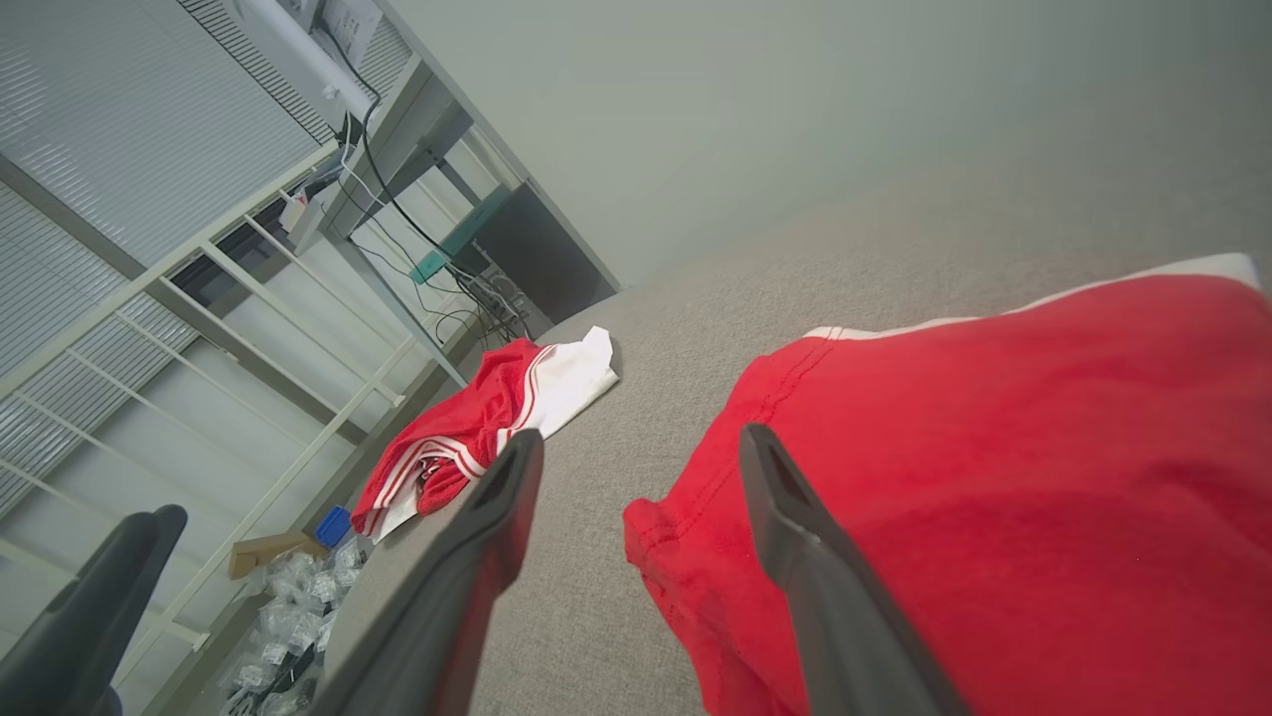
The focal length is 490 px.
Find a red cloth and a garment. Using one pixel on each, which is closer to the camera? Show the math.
Red cloth: pixel (1031, 446), depth: about 11.5 cm
Garment: pixel (537, 384), depth: about 44.8 cm
Compare the depths: 11.5 < 44.8
Answer: red cloth
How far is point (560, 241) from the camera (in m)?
1.82
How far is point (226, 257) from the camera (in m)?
1.95
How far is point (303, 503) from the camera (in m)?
2.08
